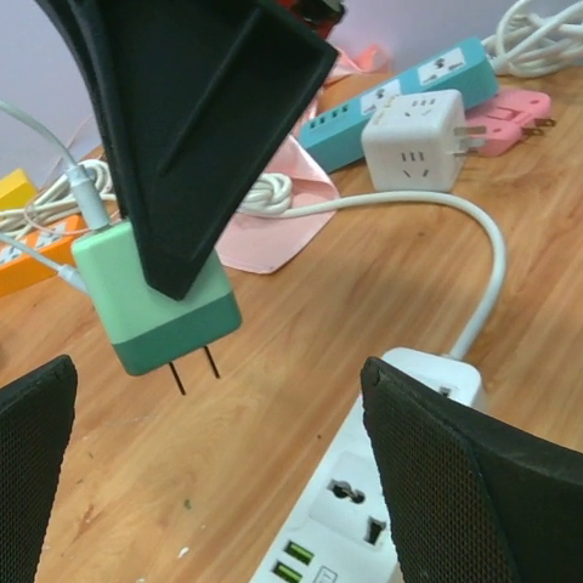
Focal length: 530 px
Input: From the viewpoint of someone looking back toward the camera, is the power strip at 330,547 right of the mint-green wall charger plug at 159,328?
[a] yes
[b] no
Output: [b]
Input: Would sliding the power strip at 330,547 a little leftward in the image bring it nearer to the mint-green wall charger plug at 159,328?
[a] yes
[b] no
Output: [a]
Input: If this image loads line by line from the top down, which of the mint-green wall charger plug at 159,328 or the power strip at 330,547 appears on screen first?
[a] the power strip
[b] the mint-green wall charger plug
Output: [b]
